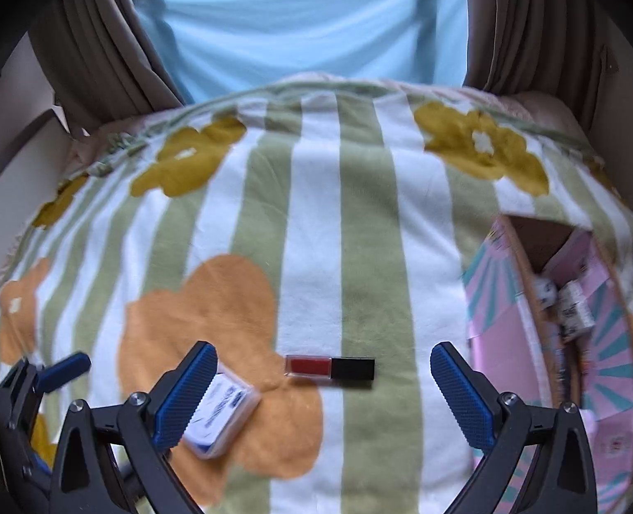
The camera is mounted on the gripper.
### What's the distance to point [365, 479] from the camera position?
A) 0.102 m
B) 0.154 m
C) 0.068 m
B)

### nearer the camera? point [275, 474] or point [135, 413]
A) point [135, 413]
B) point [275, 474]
A)

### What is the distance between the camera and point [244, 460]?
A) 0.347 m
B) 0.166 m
B)

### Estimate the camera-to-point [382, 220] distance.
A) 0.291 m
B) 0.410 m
A)

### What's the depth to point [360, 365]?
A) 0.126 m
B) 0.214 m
B)

